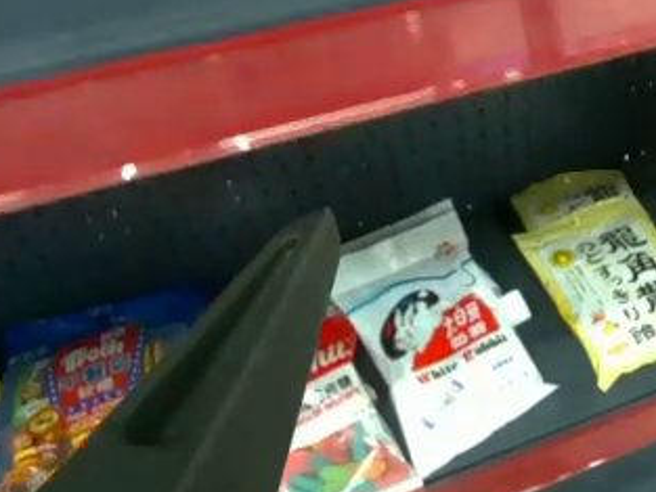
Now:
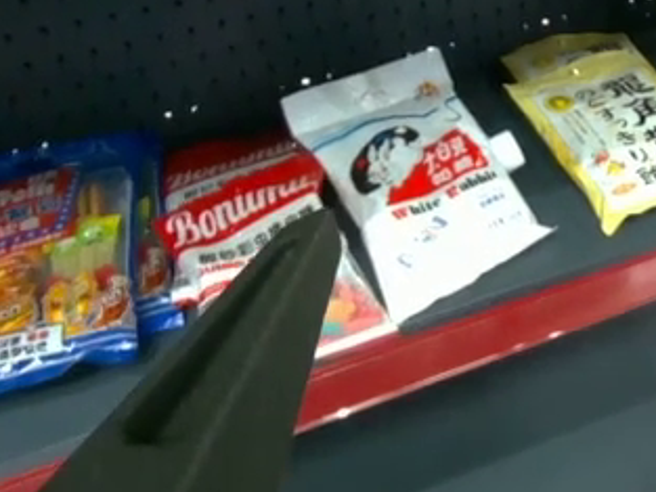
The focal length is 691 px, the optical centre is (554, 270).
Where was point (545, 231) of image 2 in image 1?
[549, 389]
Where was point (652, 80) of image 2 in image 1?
[645, 231]
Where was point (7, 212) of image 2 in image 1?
[85, 372]
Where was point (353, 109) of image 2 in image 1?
[381, 270]
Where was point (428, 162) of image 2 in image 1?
[447, 326]
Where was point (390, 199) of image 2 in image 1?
[415, 365]
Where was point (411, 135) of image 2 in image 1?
[432, 298]
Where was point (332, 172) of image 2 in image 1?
[364, 336]
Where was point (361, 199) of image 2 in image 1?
[390, 364]
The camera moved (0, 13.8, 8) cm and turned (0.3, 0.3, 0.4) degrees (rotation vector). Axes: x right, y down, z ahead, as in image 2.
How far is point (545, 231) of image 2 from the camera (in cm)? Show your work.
In image 1: (549, 389)
Lens distortion: small
Without the rotation = (549, 389) rotated by (-0.3, -0.3, -0.4) degrees = (546, 393)
Parallax in y = 393 - 231 = 162 px
Pixels from centre = 393 - 270 = 123 px
Depth = (focal length * move down - pixels from centre * move ahead) / parallax = (691 * 13.8 - 123 * 8) / 162 = (9535.8 - 984) / 162 = 8551.8 / 162 = 52.8 cm
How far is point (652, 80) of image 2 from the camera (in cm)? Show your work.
In image 1: (645, 231)
Lens distortion: small
Without the rotation = (645, 231) rotated by (-0.3, -0.3, -0.4) degrees = (641, 234)
Parallax in y = 234 - 80 = 154 px
Pixels from centre = 234 - 270 = -36 px
Depth = (focal length * move down - pixels from centre * move ahead) / parallax = (691 * 13.8 - (-36) * 8) / 154 = (9535.8 - (-288)) / 154 = 9823.8 / 154 = 63.8 cm
